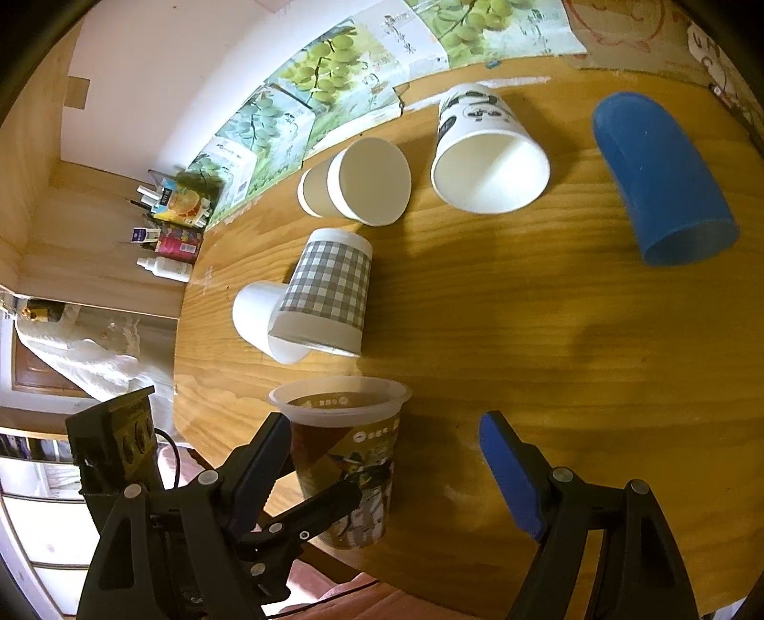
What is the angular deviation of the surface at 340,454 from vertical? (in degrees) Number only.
46

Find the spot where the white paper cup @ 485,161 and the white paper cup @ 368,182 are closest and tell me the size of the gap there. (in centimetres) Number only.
4.8

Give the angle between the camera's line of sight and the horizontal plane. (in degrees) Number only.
53

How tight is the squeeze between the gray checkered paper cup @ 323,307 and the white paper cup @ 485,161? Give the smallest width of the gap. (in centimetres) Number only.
6.4

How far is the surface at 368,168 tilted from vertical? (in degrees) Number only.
8

